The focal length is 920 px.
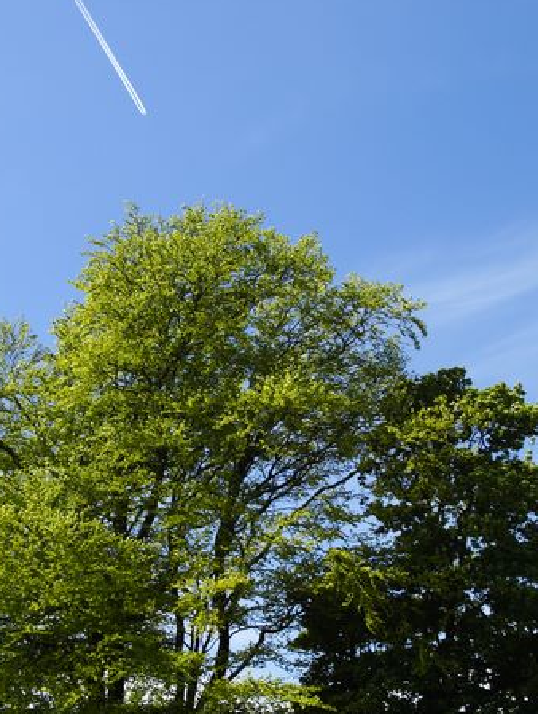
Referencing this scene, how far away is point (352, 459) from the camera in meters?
29.6

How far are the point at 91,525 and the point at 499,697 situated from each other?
499 inches

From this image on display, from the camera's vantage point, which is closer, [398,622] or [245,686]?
[245,686]

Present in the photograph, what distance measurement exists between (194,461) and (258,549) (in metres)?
4.04

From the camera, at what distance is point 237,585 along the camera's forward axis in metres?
24.9

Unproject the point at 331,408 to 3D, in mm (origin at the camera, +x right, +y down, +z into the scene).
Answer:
(1860, 1551, 27179)

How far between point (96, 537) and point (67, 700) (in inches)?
155

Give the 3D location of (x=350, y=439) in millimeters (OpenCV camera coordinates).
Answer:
(2559, 2581, 28656)

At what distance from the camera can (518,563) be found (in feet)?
87.9

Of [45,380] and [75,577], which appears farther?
[45,380]

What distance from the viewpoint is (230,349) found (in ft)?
93.9

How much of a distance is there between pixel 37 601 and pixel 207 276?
11419mm

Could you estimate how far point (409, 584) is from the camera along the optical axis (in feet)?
92.2

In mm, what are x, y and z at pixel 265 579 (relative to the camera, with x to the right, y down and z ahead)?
(-115, 6265, 25689)

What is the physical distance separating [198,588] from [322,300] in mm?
10754

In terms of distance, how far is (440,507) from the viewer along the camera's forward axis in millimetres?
28565

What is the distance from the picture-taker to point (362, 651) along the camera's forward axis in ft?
93.3

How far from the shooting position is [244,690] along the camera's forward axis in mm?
22256

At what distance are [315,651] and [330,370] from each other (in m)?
8.99

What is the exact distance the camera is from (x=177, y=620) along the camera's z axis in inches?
1034
